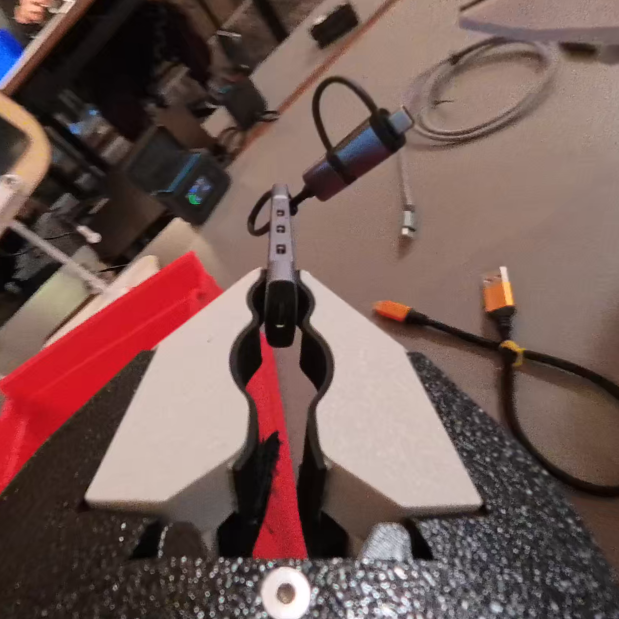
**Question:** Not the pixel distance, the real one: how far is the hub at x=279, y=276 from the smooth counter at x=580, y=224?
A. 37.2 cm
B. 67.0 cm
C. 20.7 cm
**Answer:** C.

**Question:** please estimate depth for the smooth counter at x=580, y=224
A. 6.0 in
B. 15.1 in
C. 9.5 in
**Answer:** C.

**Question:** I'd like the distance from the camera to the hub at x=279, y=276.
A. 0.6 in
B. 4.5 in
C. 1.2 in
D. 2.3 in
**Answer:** B.

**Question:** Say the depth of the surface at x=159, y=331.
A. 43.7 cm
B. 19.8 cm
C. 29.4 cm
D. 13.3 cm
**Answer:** C.

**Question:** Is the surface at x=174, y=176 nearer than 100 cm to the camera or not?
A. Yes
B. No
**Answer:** A.

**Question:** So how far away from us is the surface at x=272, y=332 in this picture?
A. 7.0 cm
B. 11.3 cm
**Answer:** B.

